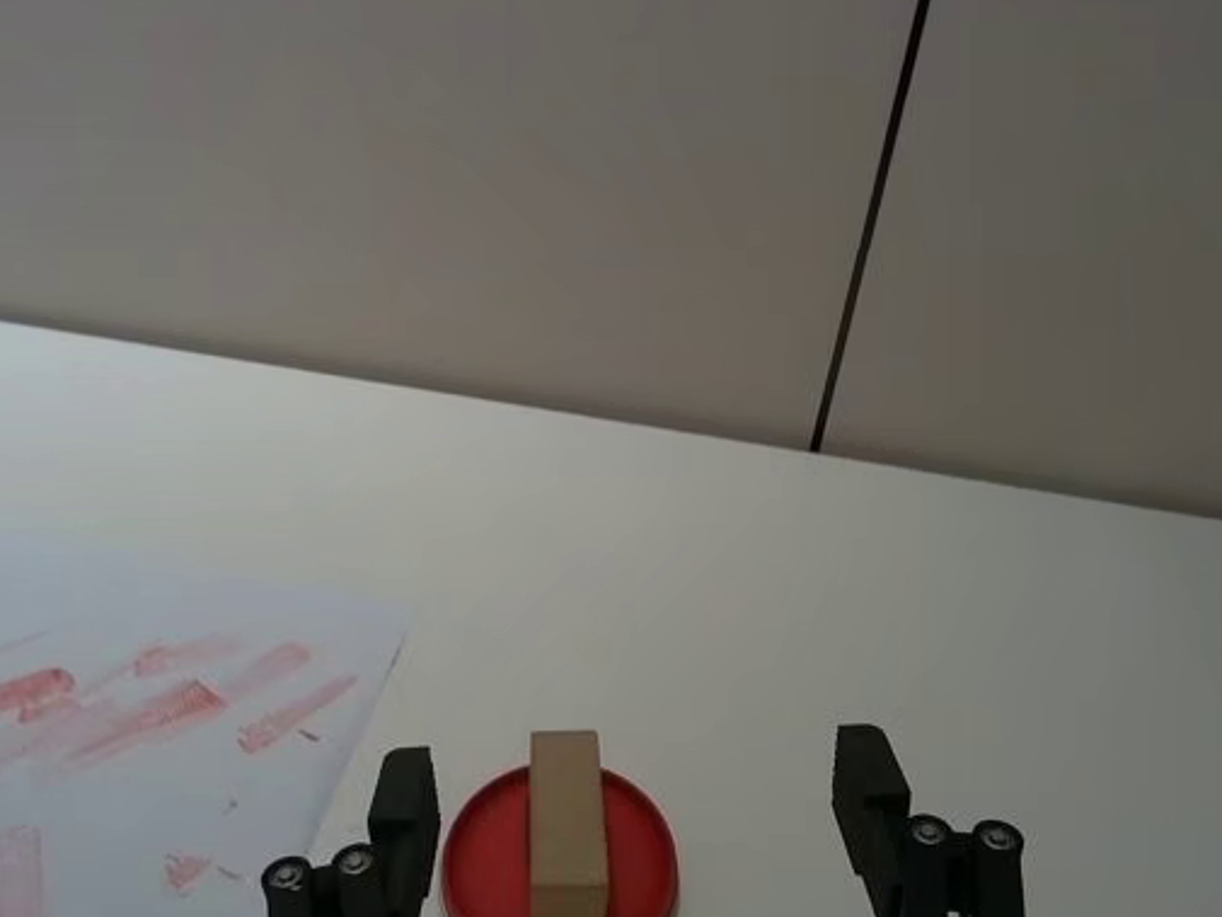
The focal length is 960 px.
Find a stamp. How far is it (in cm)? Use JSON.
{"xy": [569, 835], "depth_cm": 23.6}
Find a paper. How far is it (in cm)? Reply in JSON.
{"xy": [56, 760], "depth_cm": 28.4}
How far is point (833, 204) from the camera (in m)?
0.364
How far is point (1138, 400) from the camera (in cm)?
38.8
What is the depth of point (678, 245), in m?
0.388
